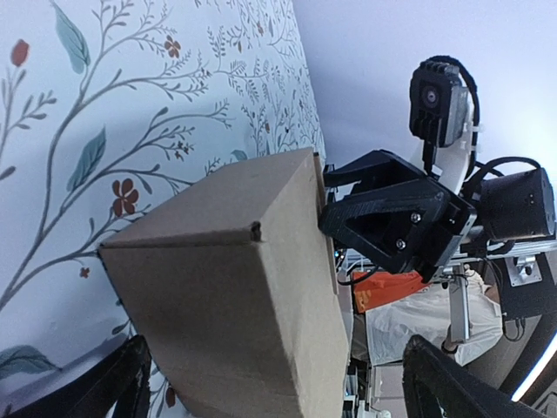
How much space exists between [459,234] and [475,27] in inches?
21.94

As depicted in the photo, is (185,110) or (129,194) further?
(185,110)

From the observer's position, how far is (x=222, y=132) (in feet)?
0.619

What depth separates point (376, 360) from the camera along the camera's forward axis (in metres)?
1.230

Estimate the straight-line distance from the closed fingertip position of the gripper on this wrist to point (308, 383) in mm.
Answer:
24

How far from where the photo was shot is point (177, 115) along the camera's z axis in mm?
143

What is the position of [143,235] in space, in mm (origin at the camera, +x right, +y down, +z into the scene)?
(-42, 10, 88)

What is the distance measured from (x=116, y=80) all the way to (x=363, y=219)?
16.4 cm

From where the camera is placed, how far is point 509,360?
2742 millimetres

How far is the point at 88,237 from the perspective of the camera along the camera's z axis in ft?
0.286

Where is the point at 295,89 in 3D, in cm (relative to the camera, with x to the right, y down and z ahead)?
(2.8, -16.7, 40.8)

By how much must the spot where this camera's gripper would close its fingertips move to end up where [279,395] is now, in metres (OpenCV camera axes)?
(0.001, 0.017, 0.001)

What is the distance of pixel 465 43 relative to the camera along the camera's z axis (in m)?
0.467

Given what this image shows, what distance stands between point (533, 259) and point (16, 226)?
1.030 m

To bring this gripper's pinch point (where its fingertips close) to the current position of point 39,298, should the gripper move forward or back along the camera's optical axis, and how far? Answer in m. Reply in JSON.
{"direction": "back", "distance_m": 0.027}

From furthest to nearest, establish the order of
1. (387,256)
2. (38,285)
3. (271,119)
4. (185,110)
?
(271,119), (387,256), (185,110), (38,285)

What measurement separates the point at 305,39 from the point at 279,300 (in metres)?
0.596

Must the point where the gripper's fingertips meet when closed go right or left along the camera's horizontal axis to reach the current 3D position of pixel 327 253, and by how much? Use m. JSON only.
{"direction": "right", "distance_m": 0.030}

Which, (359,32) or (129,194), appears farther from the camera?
(359,32)

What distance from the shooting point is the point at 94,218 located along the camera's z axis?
9.1 centimetres

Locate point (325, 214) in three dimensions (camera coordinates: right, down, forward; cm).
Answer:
(2.7, 0.5, 16.0)

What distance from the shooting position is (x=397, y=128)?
594 millimetres

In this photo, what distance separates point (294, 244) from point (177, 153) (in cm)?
7.8

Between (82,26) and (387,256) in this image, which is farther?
(387,256)

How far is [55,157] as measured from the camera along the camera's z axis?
0.076m

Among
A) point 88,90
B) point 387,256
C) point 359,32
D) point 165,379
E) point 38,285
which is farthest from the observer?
point 359,32

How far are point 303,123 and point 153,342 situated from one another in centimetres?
38.6
